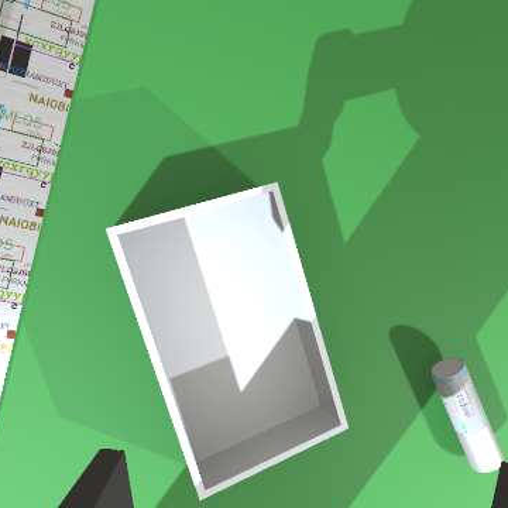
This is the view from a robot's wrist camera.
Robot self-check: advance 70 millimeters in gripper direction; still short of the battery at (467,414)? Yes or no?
yes
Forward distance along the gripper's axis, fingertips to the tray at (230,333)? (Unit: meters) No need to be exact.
0.11 meters forward.
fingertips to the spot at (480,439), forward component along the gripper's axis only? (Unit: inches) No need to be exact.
I'd say 5 inches.
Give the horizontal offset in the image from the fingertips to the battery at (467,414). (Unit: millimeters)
Around 91 millimeters right.
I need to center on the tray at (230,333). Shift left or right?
left
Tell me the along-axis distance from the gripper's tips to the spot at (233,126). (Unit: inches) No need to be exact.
I'd say 6 inches.
